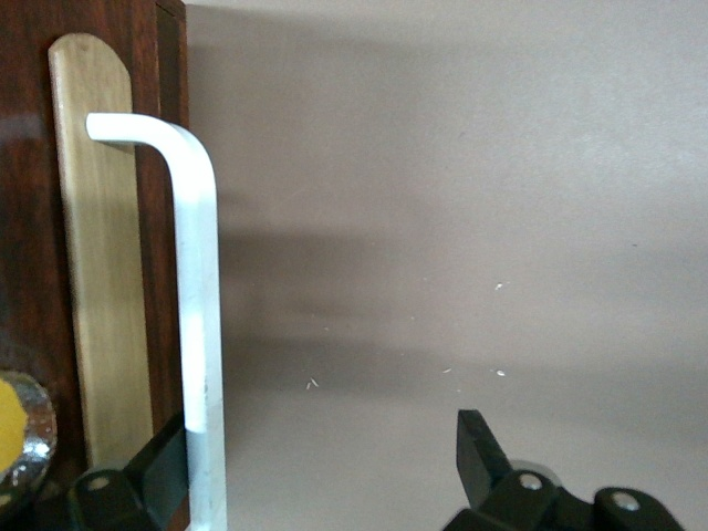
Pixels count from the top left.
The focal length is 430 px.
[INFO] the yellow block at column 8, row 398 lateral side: left
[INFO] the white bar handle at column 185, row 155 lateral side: left
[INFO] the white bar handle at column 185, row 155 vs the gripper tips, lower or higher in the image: higher
